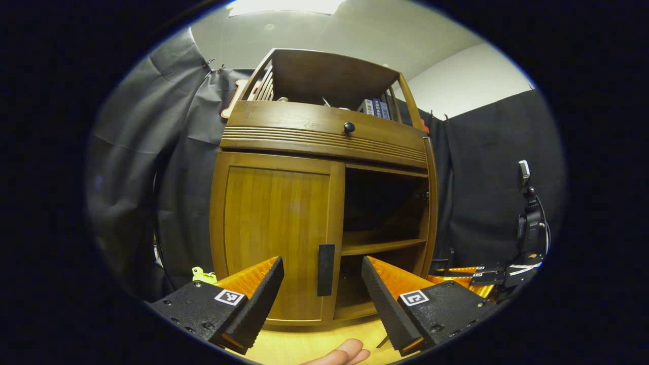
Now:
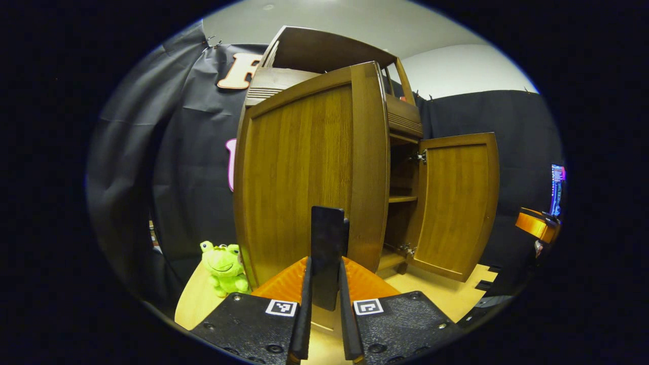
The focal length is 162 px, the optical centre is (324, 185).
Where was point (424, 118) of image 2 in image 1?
[441, 143]
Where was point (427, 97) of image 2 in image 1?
[442, 117]
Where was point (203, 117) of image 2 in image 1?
[206, 148]
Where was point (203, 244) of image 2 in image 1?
[194, 269]
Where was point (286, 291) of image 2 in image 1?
on the gripper
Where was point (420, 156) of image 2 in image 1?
[428, 193]
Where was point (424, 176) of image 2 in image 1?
[432, 217]
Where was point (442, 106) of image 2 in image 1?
[459, 125]
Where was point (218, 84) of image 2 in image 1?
[221, 114]
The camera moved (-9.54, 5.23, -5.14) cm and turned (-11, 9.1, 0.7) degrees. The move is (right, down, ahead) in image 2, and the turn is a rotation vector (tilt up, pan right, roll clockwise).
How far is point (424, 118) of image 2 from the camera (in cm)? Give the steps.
Match in image 1: (441, 143)
Lens distortion: too large to triangulate
Estimated depth ~ 100.5 cm
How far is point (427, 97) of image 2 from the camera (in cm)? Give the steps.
Match in image 1: (442, 117)
Lens distortion: too large to triangulate
Estimated depth ~ 101.2 cm
